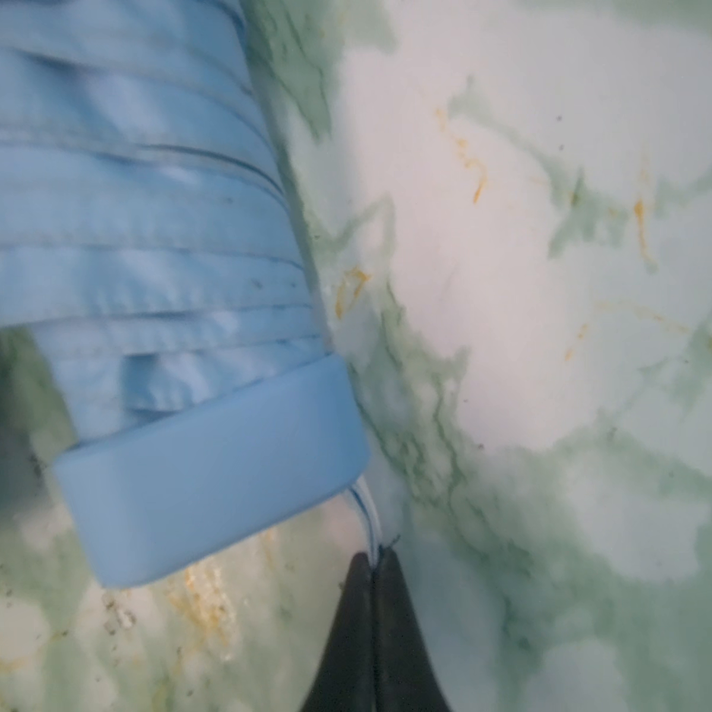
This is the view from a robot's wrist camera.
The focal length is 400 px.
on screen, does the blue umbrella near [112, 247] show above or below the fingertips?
Above

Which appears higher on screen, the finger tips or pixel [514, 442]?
Pixel [514, 442]

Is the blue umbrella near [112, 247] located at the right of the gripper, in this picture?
Nope

